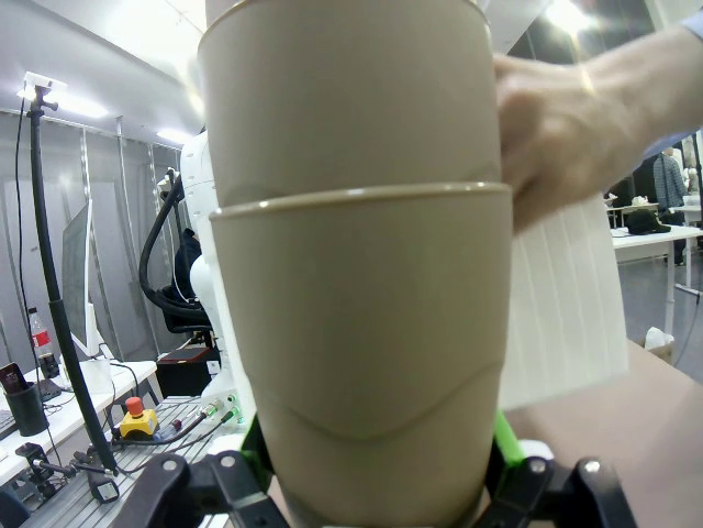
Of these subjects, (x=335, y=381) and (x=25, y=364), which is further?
(x=25, y=364)

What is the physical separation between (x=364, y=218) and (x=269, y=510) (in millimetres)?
68

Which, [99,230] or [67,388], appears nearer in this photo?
[67,388]

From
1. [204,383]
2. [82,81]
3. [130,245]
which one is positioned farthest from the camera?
[130,245]

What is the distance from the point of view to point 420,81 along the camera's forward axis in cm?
6.3

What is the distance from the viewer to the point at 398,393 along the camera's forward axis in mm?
73

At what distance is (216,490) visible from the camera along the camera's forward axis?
3.50 inches

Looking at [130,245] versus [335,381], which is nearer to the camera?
[335,381]

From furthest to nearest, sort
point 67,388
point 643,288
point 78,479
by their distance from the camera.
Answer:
1. point 643,288
2. point 67,388
3. point 78,479

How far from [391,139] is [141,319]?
16.664 feet

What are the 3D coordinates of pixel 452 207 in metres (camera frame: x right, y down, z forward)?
(0.018, -0.012, 0.066)

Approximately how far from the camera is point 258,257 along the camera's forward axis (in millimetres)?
71

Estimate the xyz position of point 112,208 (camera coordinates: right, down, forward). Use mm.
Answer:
(-2794, -818, 4003)

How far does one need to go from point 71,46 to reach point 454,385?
3.26 m

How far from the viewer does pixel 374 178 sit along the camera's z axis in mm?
65

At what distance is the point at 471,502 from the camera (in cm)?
9.5

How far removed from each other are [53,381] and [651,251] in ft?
8.33

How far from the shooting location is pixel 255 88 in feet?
0.21

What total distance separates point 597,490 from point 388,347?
6.5cm

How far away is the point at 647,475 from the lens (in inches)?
10.50

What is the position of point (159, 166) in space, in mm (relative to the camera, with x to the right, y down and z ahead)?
(-2749, -1609, 5084)

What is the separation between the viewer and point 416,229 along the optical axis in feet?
0.21

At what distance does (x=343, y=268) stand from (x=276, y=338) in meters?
0.02
